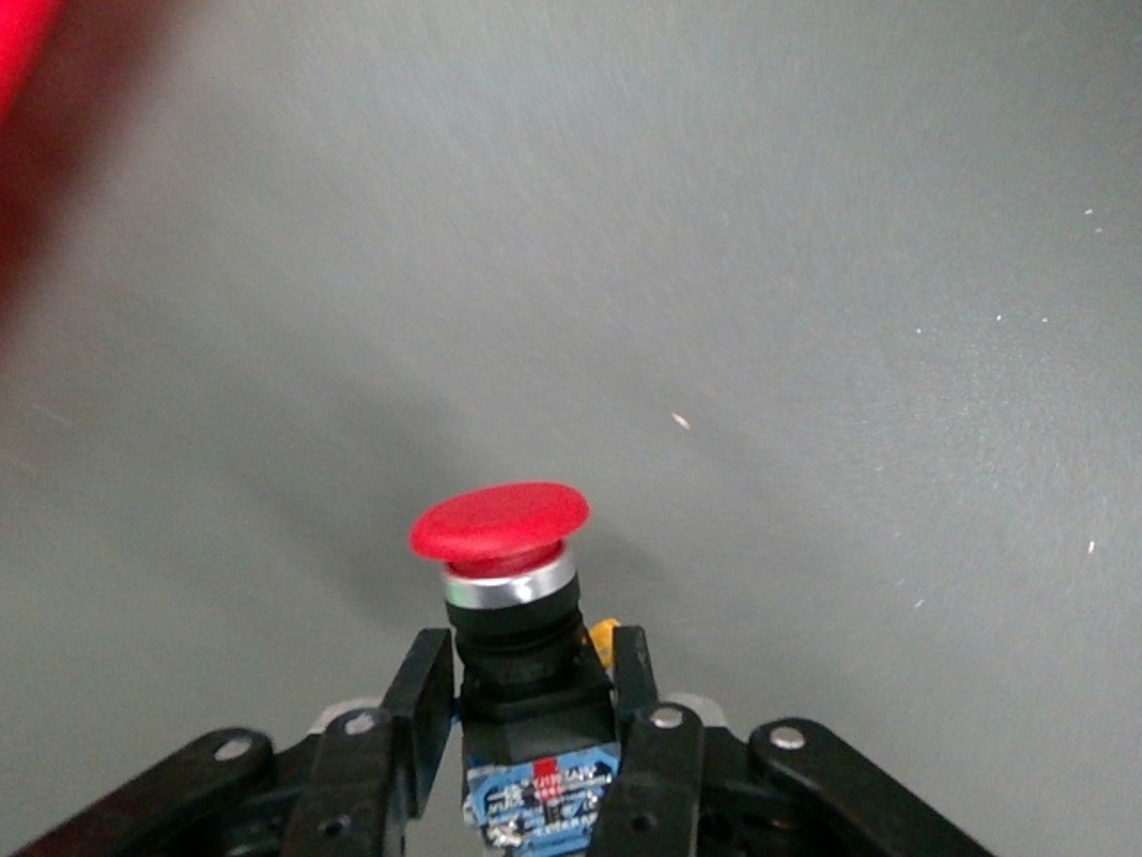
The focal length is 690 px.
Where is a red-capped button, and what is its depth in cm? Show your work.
Position in the image: (505, 527)
Edges: (411, 545), (587, 516)
Span in the image = sqrt((587 - 411)**2 + (545 - 516)**2) = 178 px
Actual span ~ 3.8 cm
Distance = focal length * actual span / span in the image = 690 * 3.8 / 178 = 14.7 cm
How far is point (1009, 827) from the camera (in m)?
0.246
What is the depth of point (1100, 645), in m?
0.233
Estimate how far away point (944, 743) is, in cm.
24.1
